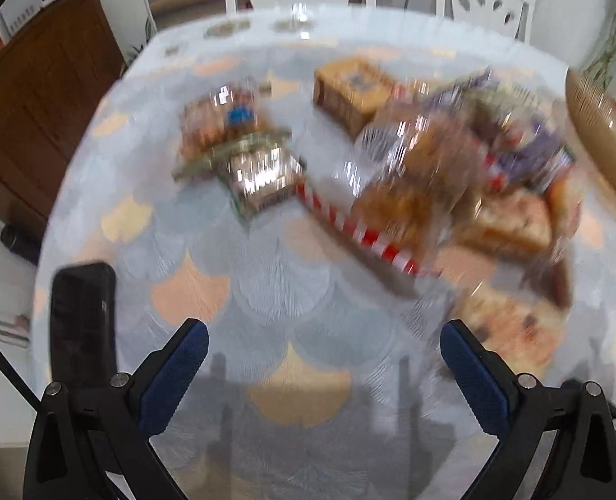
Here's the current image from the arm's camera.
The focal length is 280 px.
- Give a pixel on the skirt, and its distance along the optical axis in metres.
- No skirt in this image.
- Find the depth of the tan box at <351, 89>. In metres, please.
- Around 0.202 metres.
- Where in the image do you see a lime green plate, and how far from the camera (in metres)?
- No lime green plate in view.
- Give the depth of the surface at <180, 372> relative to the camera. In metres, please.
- Around 0.084 metres.
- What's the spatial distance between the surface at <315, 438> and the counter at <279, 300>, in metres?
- Around 0.090 metres.
